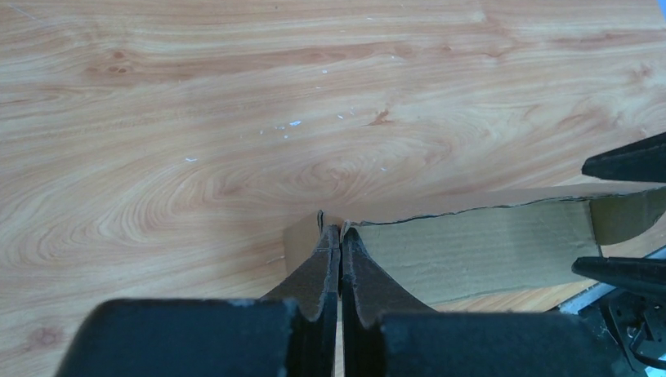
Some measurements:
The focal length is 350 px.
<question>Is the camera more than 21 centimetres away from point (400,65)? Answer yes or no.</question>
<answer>yes</answer>
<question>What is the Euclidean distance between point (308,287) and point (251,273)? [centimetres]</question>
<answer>roughly 16.1 centimetres</answer>
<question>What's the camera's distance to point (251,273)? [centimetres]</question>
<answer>roughly 23.5 centimetres</answer>
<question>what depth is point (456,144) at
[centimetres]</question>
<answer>roughly 31.6 centimetres</answer>
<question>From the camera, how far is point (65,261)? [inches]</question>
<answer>roughly 8.0 inches</answer>
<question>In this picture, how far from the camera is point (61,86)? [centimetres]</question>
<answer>roughly 22.5 centimetres</answer>
